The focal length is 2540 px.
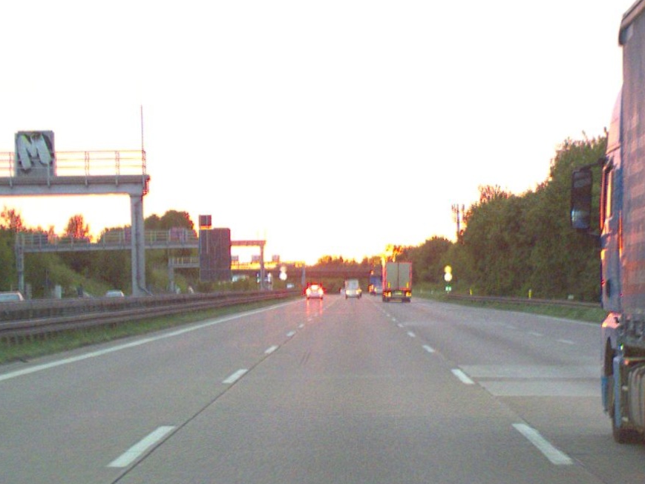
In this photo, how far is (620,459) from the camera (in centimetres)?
2142

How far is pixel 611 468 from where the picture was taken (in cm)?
2073

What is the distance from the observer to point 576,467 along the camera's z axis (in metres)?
20.7

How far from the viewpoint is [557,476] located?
64.7 ft

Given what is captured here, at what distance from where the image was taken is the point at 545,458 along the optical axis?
21.7 metres
